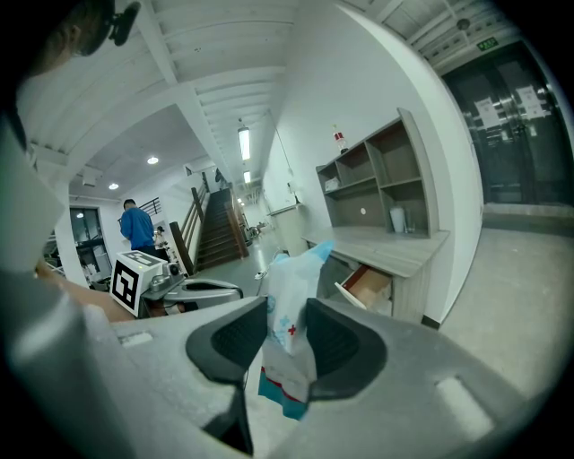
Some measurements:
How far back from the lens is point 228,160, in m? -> approx. 3.380 m
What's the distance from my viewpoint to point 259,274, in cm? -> approx. 170.5 cm
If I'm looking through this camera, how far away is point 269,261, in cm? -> approx. 219.5 cm
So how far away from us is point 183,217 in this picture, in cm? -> approx. 316.0 cm
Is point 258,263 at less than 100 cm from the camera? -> no
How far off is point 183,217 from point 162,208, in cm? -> approx. 79.8 cm
